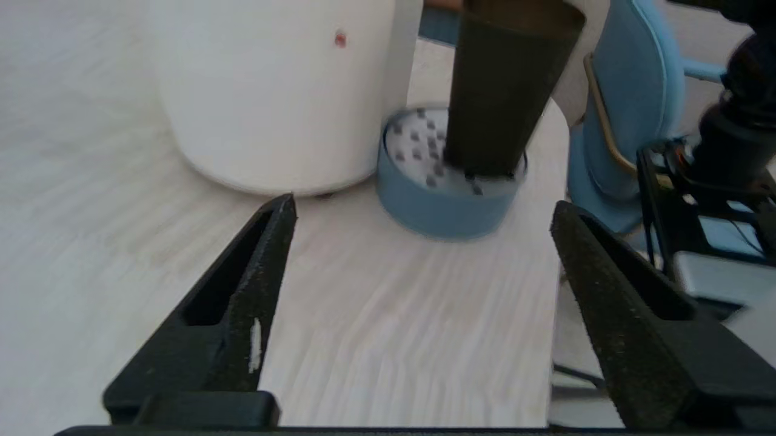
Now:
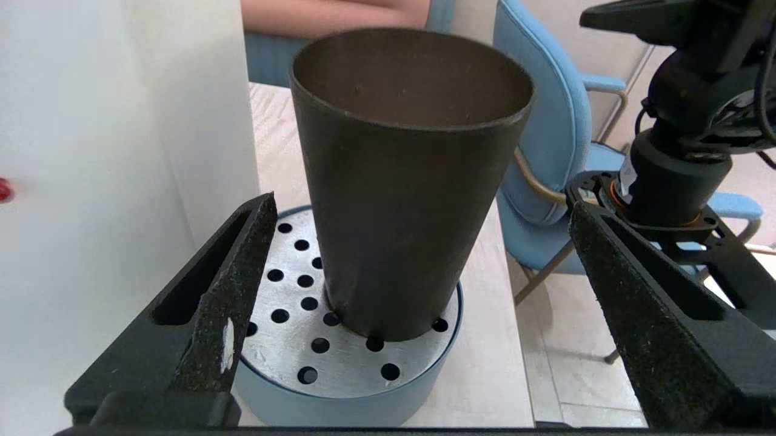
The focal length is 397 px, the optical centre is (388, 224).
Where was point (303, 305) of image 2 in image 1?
[430, 155]
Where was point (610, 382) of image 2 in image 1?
hidden
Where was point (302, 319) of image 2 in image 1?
[429, 161]
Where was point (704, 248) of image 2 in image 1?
[752, 211]
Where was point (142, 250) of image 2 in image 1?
[365, 94]
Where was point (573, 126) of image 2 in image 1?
[662, 102]
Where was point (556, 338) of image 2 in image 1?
hidden
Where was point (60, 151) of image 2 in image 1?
[358, 31]
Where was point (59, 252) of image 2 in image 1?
[340, 82]
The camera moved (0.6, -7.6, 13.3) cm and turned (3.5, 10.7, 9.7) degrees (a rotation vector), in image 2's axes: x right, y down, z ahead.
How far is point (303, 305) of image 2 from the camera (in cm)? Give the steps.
In image 1: (430, 155)
Lens distortion: small
With the camera's turn undone = (430, 155) rotated by (-3.5, -10.7, -9.7) degrees = (346, 180)
Parallax in y = 180 - 305 = -125 px
Pixels from centre = 180 - 224 = -44 px
Depth = (focal length * move down - pixels from centre * move ahead) / parallax = (397 * (-7.6) - (-44) * 13.3) / (-125) = (-3017.2 - (-585.2)) / (-125) = -2432 / (-125) = 19.5 cm
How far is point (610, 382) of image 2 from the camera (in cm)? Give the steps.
In image 1: hidden, so can't triangulate
Depth: about 100.4 cm
